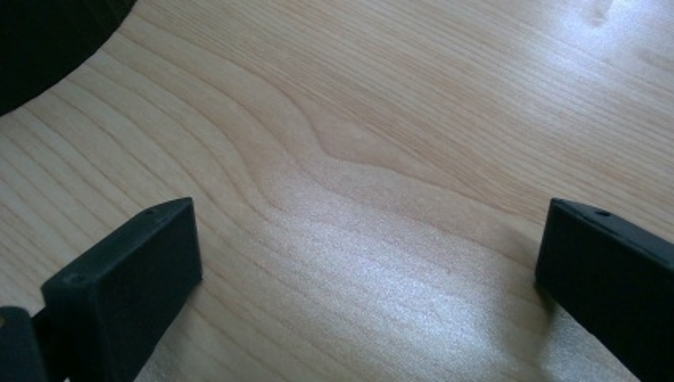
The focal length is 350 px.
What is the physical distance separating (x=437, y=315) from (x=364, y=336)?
0.021 m

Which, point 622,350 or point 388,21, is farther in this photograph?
point 388,21

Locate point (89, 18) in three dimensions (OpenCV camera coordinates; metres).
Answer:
(-0.093, -0.065, 0.130)

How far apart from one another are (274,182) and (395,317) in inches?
2.13

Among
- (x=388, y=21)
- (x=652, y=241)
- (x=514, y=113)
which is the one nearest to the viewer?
(x=652, y=241)

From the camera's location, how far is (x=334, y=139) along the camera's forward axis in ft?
0.386

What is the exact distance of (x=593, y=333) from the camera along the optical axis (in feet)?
0.235

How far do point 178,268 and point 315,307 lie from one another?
0.123 ft

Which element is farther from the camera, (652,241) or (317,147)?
(317,147)

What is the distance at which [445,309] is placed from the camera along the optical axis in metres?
0.094

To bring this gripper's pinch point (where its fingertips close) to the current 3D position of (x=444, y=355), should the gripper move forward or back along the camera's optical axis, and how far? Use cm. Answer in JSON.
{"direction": "back", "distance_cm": 2.3}

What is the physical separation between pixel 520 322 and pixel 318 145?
0.079 metres

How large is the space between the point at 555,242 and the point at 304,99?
8.9 cm

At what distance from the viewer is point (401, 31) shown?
14.0cm

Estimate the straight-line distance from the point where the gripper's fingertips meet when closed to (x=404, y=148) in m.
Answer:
0.025

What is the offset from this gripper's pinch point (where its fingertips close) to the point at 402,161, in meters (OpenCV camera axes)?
(0.013, -0.016, 0.002)

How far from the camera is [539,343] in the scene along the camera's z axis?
0.297 ft

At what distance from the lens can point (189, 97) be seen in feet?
0.411

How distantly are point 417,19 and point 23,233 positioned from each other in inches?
6.20

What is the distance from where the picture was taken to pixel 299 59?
134 millimetres

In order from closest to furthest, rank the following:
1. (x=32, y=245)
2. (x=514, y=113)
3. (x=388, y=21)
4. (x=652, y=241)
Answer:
(x=652, y=241), (x=32, y=245), (x=514, y=113), (x=388, y=21)

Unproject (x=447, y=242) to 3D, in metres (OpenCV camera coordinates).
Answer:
(0.033, 0.015, 0.102)

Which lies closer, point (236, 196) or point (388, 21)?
point (236, 196)

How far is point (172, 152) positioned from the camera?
0.115 meters

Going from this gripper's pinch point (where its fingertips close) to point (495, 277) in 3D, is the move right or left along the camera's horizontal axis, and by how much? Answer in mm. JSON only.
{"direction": "right", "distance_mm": 36}

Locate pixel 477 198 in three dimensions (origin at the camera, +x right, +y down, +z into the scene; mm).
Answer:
(44, 2, 108)

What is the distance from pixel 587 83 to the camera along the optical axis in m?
0.128
